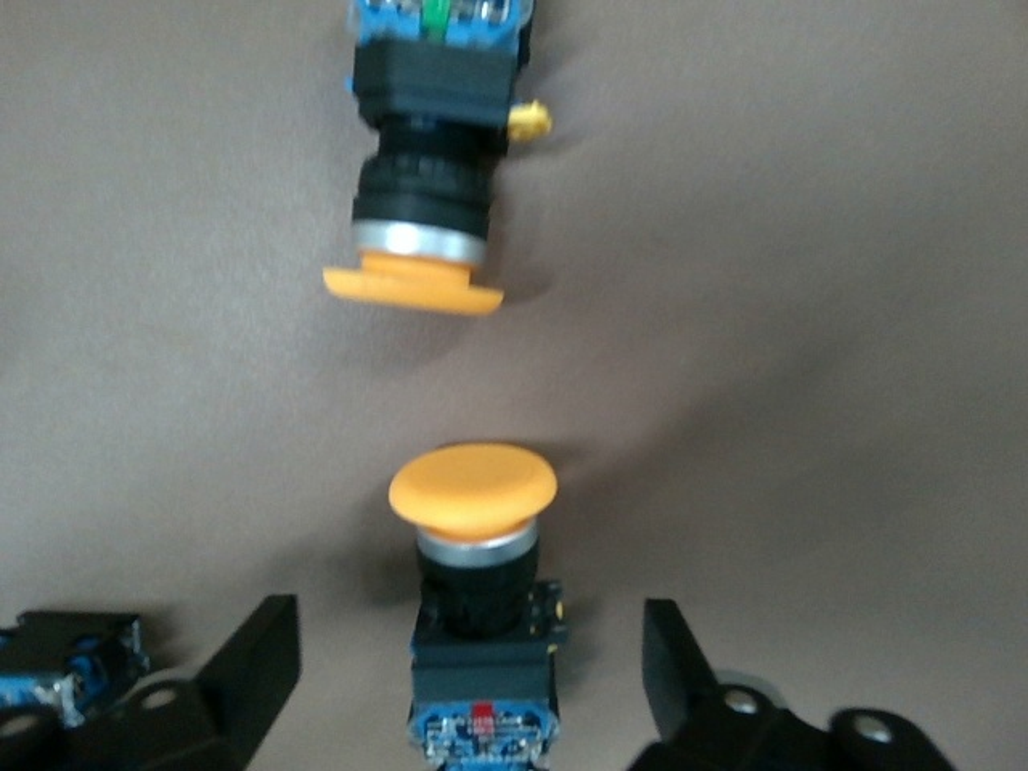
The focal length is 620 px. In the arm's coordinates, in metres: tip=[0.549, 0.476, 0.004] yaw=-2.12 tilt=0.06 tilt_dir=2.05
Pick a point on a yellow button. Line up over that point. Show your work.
Yellow button: at (473, 493)
Going straight down, the gripper lands at: (477, 614)
Offset right in the picture ≈ 0.002 m
Offset up in the picture ≈ 0.040 m
Picture right, in the arm's axes = (cos(yaw), sin(yaw)) = (cos(-2.12), sin(-2.12)) = (-0.522, -0.853)
Picture up, in the arm's axes = (-sin(yaw), cos(yaw)) = (0.853, -0.522)
Move = offset right * picture right + offset up * picture up = 0.002 * (-0.522, -0.853) + 0.040 * (0.853, -0.522) = (0.033, -0.023) m
Target = tip + move = (0.549, 0.476) + (0.033, -0.023) = (0.582, 0.453) m
Length of the move = sqrt(0.033^2 + (-0.023)^2) = 0.040 m
Lined up before the move (within 0.02 m)? 0.040 >= 0.02, so no
